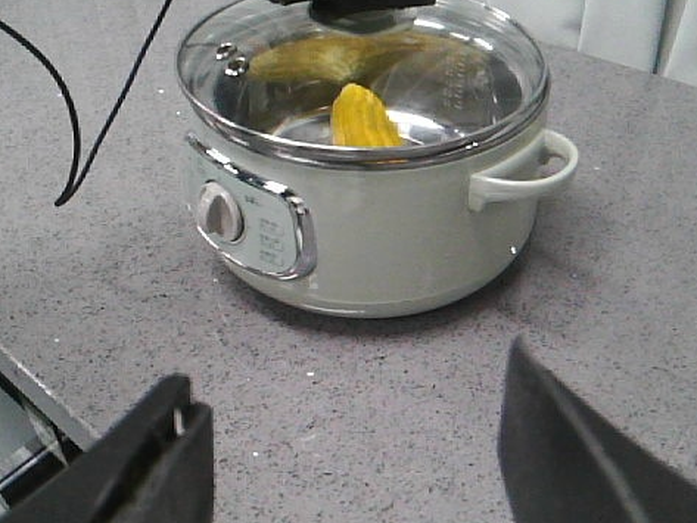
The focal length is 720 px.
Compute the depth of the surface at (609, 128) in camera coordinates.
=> 66.9 cm.
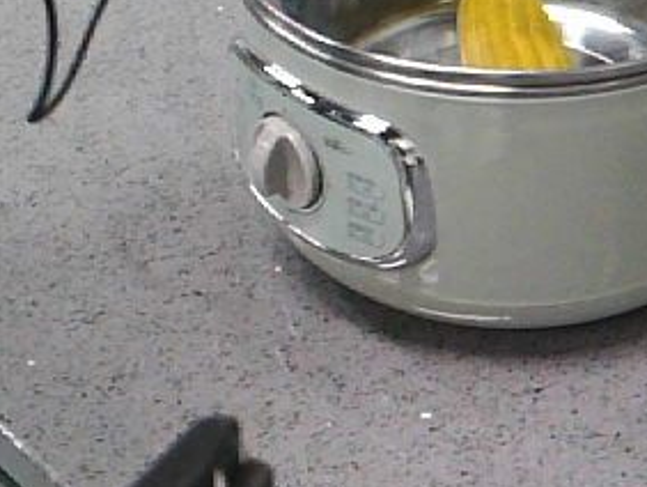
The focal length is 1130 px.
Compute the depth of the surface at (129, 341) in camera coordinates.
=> 50.2 cm.
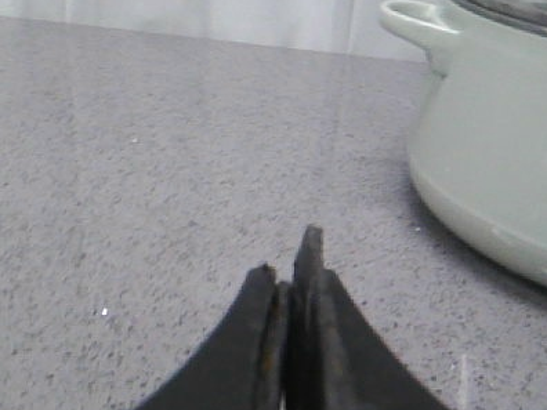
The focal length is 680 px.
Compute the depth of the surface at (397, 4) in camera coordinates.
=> 39.2 cm.
